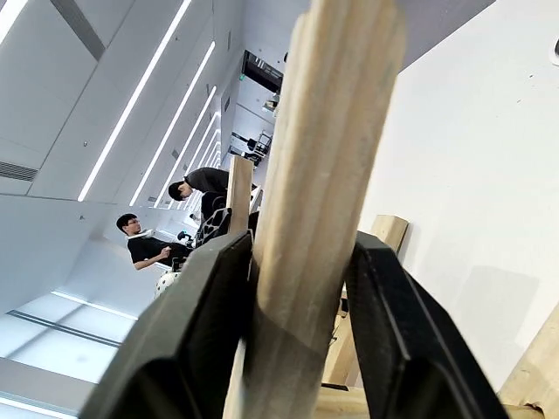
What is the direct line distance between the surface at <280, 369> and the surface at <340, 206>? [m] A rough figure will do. about 0.05 m
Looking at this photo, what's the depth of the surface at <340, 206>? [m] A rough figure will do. about 0.07 m
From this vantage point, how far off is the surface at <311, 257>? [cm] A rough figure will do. about 7 cm
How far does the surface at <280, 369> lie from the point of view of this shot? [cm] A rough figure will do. about 8 cm
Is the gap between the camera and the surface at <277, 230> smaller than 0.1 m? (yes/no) yes
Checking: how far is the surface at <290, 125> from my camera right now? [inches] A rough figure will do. about 3 in
